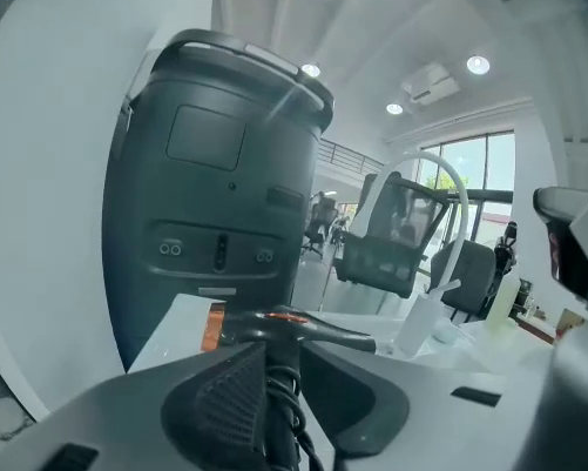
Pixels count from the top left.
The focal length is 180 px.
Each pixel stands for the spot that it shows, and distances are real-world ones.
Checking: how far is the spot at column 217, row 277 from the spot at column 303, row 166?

approximately 38.0 centimeters

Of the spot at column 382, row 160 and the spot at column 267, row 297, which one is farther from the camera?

the spot at column 382, row 160

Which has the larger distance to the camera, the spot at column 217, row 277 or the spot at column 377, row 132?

the spot at column 377, row 132

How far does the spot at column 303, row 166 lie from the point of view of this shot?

approximately 49.3 centimeters

